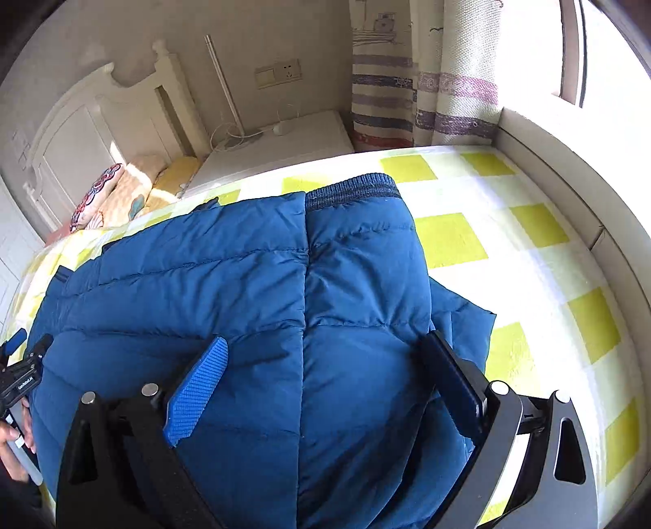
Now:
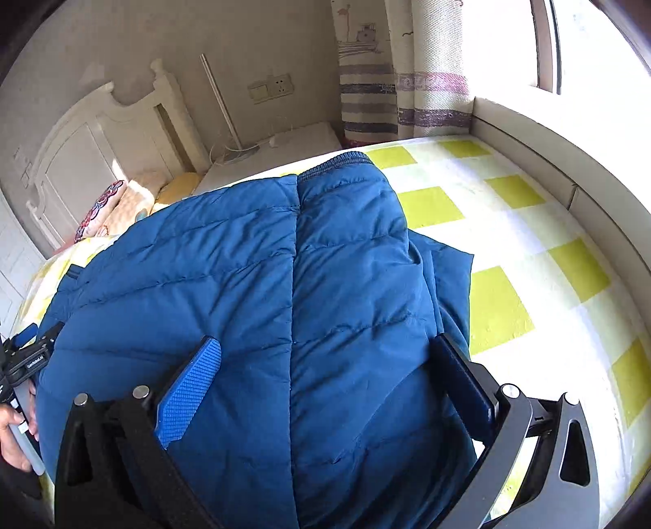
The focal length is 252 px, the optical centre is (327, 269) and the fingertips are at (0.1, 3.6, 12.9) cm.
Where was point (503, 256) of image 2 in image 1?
[523, 310]
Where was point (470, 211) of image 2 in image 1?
[493, 248]
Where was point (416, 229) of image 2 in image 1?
[435, 269]
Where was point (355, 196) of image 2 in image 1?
[374, 234]
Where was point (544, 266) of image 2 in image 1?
[561, 320]
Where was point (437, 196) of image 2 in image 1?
[459, 225]
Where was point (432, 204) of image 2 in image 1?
[452, 235]
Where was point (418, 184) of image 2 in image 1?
[438, 208]
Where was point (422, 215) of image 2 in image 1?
[442, 250]
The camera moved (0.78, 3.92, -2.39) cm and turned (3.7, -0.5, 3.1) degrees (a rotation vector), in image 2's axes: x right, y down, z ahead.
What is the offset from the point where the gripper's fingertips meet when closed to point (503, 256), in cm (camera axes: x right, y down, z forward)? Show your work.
In image 1: (523, 310)
Lens distortion: too large to triangulate
Estimated depth ≈ 15.8 cm
Right of the camera ≈ 13.4 cm
Down from the camera ≈ -1.0 cm
From the fingertips = (right, down, depth) - fingertips = (13.4, -1.0, 15.8) - (0.1, 3.6, 12.9) = (13.3, -4.6, 2.9) cm
Between the fingers? no
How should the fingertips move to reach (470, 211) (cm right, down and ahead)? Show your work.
In image 1: (493, 248)
Lens distortion: too large to triangulate
Estimated depth ≈ 19.6 cm
Right of the camera ≈ 12.8 cm
Down from the camera ≈ -5.3 cm
From the fingertips = (right, down, depth) - fingertips = (12.8, -5.3, 19.6) - (0.1, 3.6, 12.9) = (12.7, -8.9, 6.7) cm
Between the fingers? no
